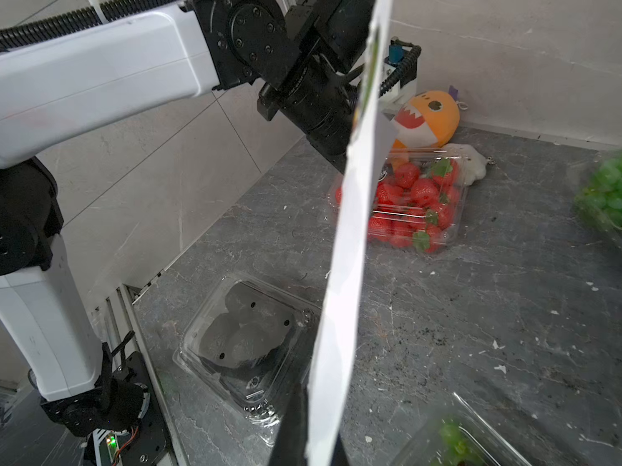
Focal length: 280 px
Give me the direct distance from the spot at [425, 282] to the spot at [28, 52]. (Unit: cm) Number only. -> 44.5
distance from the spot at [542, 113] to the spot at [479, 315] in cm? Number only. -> 35.8
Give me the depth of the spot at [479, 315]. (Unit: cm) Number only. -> 35.1
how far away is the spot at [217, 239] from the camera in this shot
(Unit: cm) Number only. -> 64.5
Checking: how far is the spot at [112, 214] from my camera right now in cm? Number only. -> 61.4
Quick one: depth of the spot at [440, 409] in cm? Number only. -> 31.0
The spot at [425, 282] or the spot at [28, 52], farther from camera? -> spot at [425, 282]
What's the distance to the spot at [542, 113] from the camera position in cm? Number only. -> 47.3
